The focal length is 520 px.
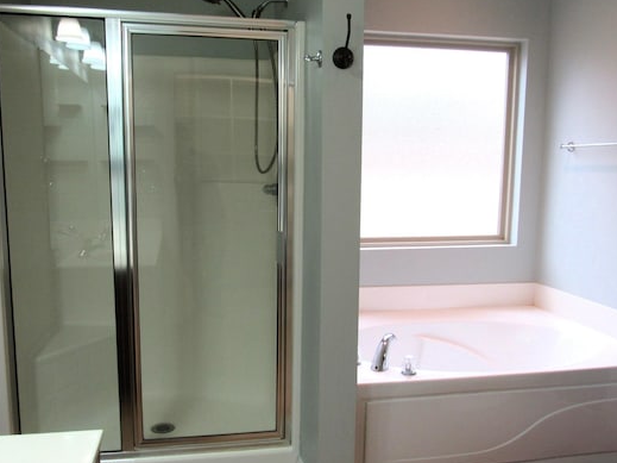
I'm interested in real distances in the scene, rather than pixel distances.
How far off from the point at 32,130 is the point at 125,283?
73 cm

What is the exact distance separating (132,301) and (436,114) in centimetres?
200

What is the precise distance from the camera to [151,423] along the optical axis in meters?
2.29

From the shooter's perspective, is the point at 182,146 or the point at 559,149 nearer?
the point at 182,146

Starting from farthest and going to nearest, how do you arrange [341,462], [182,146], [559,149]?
[559,149] > [182,146] > [341,462]

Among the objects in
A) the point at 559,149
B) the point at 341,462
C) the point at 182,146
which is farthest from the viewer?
the point at 559,149

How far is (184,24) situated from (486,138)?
192 centimetres

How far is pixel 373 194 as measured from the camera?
121 inches

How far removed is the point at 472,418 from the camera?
2.15 metres

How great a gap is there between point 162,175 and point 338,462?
55.9 inches

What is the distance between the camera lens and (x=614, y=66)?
2622mm

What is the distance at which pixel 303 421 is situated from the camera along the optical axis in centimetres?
218

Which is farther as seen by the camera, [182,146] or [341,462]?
[182,146]

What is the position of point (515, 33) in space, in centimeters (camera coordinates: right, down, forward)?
(116, -111, 302)

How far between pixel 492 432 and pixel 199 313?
1422mm

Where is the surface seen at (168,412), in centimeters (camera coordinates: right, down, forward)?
(-64, 83, 236)

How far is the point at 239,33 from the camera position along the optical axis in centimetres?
213

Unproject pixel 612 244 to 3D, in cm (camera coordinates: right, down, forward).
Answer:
(151, 7, 264)

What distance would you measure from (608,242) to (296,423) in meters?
1.79

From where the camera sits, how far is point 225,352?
2.48 m

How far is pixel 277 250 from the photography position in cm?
227

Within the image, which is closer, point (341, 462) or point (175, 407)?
point (341, 462)

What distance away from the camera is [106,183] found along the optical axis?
218 centimetres
